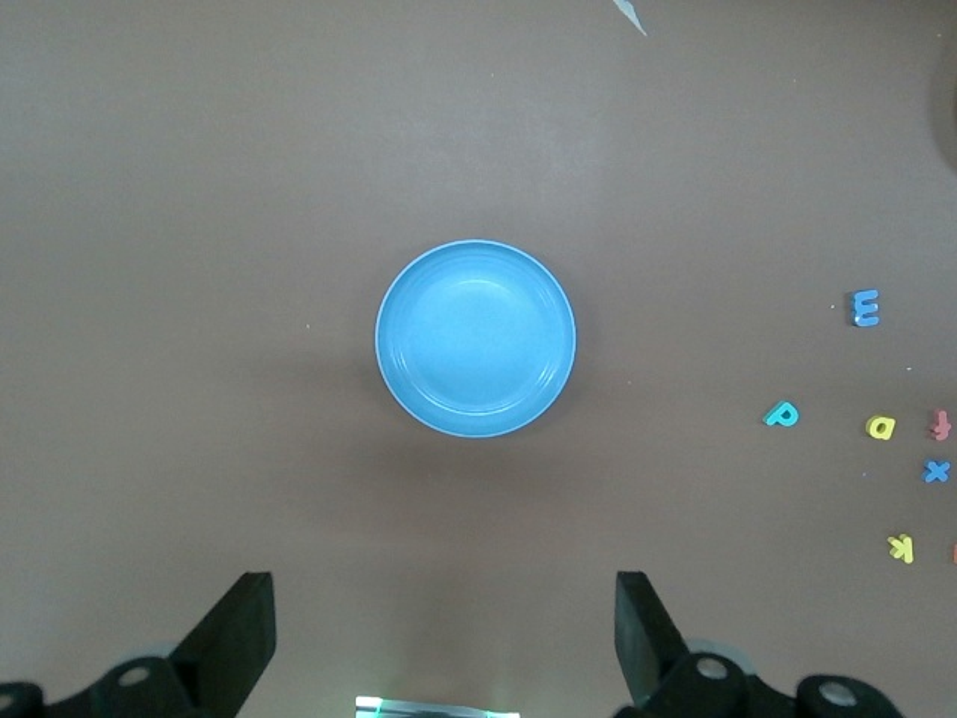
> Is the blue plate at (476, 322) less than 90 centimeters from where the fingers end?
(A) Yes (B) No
A
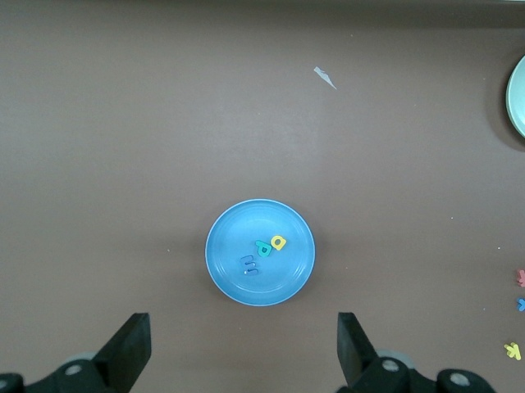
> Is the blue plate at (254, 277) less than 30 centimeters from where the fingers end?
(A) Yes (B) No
B
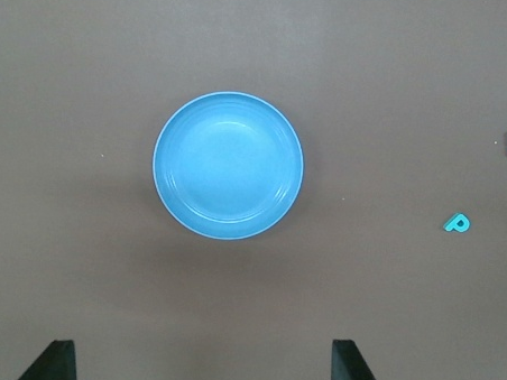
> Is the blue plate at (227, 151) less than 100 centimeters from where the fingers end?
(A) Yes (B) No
A
